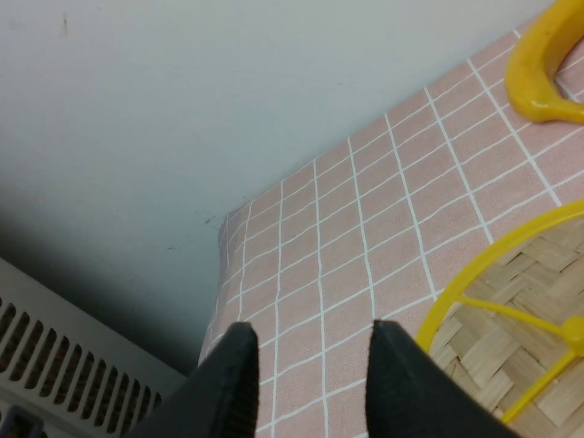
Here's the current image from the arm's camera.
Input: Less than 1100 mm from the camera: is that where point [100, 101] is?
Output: Yep
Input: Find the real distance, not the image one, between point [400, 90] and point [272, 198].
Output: Roughly 175 mm.
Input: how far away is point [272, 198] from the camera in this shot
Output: About 602 mm from the camera.
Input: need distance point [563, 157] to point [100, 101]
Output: About 434 mm, straight-line.
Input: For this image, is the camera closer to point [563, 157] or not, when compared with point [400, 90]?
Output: Yep
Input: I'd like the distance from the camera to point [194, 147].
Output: Its depth is about 601 mm.
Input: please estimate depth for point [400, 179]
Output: The camera is 468 mm from point [400, 179].
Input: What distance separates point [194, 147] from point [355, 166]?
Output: That's roughly 184 mm.
